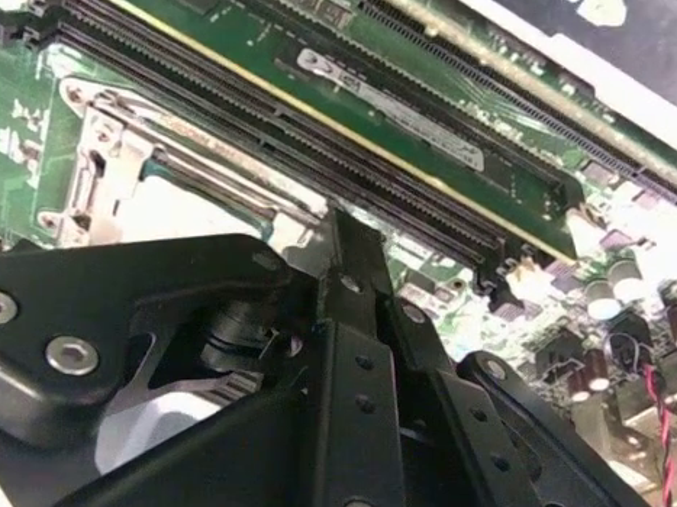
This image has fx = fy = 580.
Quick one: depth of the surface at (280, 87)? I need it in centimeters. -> The depth is 11.5 centimeters.
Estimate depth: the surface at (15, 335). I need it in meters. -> Approximately 0.069 meters.
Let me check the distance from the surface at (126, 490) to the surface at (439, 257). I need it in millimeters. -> ~129 millimeters
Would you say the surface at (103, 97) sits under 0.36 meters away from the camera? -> yes
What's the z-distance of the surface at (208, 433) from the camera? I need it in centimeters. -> The camera is 7.4 centimeters from the surface at (208, 433).
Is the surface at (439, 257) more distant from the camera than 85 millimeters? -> yes
